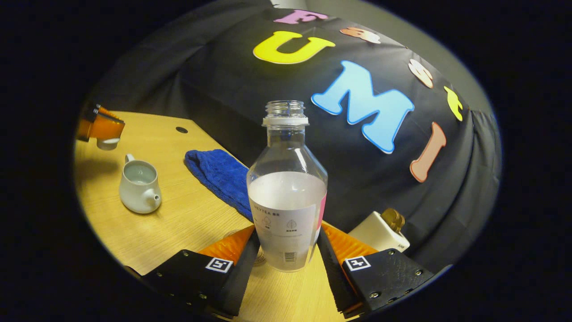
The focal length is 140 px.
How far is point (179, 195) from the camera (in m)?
0.241
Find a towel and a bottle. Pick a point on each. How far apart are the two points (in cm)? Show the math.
Towel: pixel (219, 171), depth ~ 36.8 cm
Bottle: pixel (287, 175), depth ~ 8.2 cm
Offset across the image ~ 19.2 cm
Depth offset = 36.8 - 8.2 = 28.6 cm
Total distance = sqrt(offset across the image**2 + depth offset**2) = sqrt(19.2**2 + 28.6**2) = 34.4 cm
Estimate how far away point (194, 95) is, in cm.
59.5
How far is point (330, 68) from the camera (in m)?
0.432
